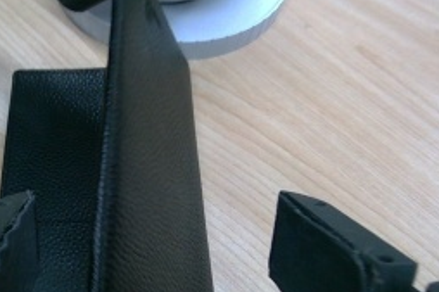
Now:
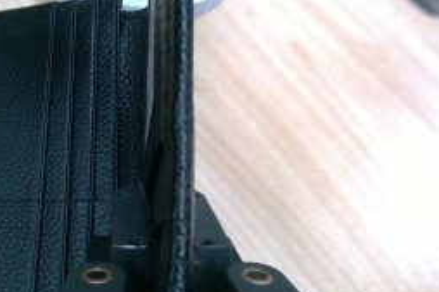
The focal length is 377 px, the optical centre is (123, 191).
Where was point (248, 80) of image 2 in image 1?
[318, 92]
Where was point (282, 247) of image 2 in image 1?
hidden
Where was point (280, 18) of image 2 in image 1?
[339, 24]
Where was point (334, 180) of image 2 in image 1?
[433, 182]
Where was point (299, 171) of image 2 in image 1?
[393, 178]
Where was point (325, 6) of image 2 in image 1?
[384, 2]
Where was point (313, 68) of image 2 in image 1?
[384, 68]
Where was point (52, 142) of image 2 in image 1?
hidden
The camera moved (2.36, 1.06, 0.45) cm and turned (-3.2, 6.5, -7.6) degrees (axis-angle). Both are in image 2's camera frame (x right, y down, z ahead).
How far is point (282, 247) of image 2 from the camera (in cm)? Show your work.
Match in image 1: hidden, so can't triangulate
Depth by eye ≈ 20.2 cm
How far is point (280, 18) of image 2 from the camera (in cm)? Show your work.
Match in image 1: (339, 24)
Lens distortion: small
Without the rotation = (339, 24) rotated by (3.2, -6.5, 7.6) degrees = (310, 36)
Parallax in x = 310 − 280 = 30 px
Pixels from centre = 310 − 123 = 187 px
Depth = (focal length × move right − pixels from centre × move ahead) / parallax = (377 × 2.36 − 187 × 0.45) / 30 = (889.72 − 84.15) / 30 = 805.57 / 30 = 26.9 cm
